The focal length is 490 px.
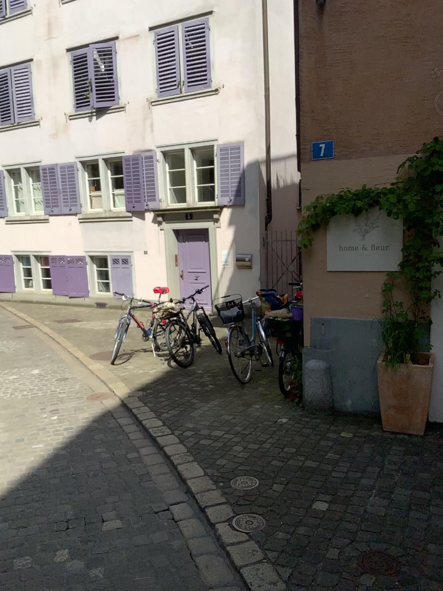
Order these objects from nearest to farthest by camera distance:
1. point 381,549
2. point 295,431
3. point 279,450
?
point 381,549 < point 279,450 < point 295,431

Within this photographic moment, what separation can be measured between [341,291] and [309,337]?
565mm

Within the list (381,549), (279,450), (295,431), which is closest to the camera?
(381,549)

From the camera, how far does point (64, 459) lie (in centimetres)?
383

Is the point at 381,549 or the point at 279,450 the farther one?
the point at 279,450

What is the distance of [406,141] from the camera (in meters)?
4.18

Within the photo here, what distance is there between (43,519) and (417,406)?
294 centimetres

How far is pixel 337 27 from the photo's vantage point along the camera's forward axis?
429 cm

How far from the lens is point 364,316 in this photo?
455cm

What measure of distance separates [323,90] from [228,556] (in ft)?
12.4

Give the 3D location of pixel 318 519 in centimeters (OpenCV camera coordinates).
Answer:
(54, 127, 277)

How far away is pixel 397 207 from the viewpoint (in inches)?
160

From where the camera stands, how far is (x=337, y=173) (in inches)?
175

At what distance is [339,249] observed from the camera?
4.55m

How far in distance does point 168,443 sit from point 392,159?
3057 millimetres

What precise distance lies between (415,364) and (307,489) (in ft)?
5.31

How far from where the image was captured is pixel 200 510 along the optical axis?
117 inches

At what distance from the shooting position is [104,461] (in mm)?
3779

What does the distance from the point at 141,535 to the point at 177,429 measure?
1593mm

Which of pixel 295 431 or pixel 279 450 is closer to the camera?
pixel 279 450

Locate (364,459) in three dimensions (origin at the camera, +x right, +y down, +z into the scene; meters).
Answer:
(1.04, 1.21, 3.60)

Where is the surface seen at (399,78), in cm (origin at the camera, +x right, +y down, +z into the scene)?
(148, -180, 414)
